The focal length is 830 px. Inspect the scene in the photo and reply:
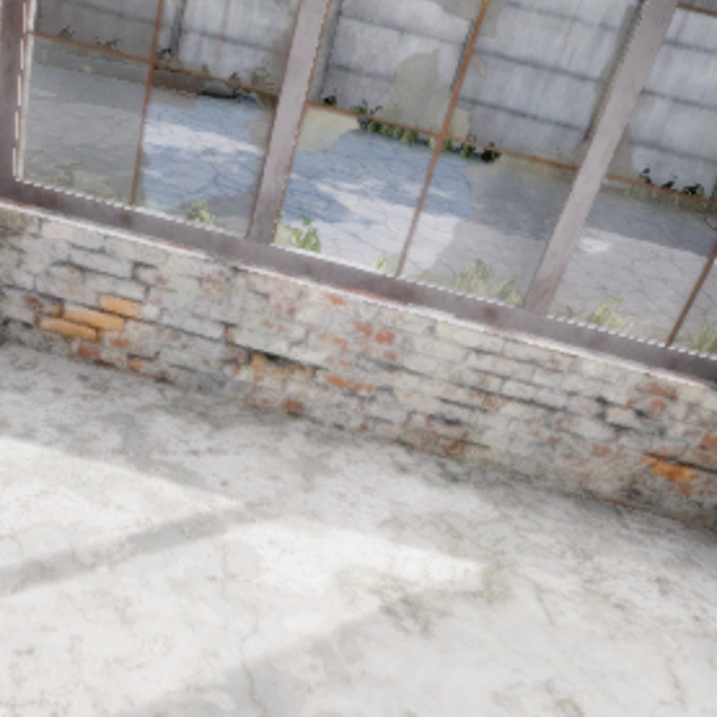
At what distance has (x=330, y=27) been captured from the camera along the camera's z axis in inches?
630

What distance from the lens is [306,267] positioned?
3878 mm

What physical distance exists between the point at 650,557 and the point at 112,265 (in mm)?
2793

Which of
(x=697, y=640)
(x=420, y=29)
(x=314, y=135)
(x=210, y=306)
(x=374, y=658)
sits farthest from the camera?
(x=420, y=29)

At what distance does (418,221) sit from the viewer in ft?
40.1

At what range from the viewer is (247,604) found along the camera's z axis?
2.90 m

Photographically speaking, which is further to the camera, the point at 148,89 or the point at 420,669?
the point at 148,89

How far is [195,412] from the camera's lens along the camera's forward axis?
3.89 m

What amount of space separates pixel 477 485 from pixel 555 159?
50.1 ft

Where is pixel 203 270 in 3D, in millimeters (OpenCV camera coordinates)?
(-740, -404, 3774)

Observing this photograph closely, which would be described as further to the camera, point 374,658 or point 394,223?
point 394,223

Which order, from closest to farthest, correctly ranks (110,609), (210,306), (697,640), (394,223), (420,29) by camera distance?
1. (110,609)
2. (697,640)
3. (210,306)
4. (394,223)
5. (420,29)

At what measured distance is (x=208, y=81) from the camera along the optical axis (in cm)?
1614

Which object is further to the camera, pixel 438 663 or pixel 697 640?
pixel 697 640

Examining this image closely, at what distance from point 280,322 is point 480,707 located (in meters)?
1.88

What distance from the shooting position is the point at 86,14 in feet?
55.8

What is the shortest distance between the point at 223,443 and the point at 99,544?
3.01 feet

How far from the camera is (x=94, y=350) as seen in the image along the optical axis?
13.0 feet

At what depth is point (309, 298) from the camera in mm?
3821

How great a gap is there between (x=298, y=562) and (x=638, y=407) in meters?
1.80

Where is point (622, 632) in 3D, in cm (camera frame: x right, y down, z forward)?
(100, 108, 338)

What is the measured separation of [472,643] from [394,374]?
134cm

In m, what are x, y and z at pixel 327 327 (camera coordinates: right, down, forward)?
(-0.17, -0.14, 3.88)
